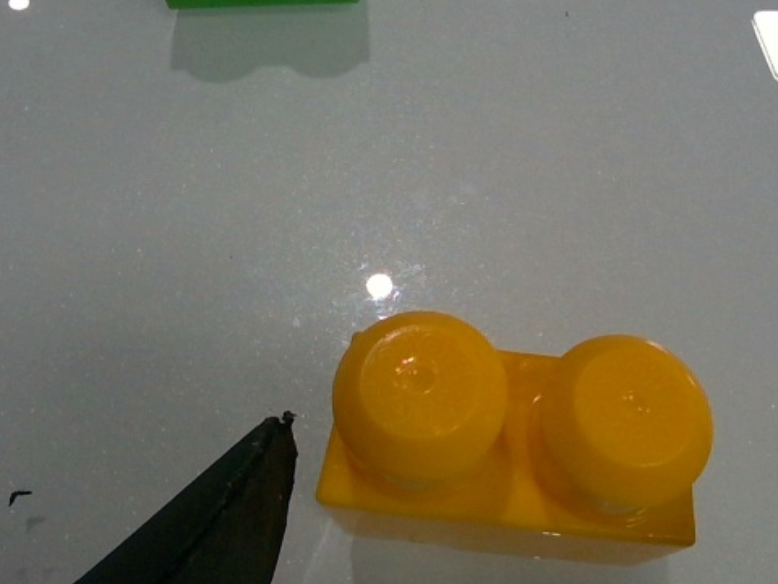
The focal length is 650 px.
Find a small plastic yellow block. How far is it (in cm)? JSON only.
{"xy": [469, 443], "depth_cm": 9.3}
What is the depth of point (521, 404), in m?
0.11
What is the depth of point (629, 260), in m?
0.18
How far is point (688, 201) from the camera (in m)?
0.19
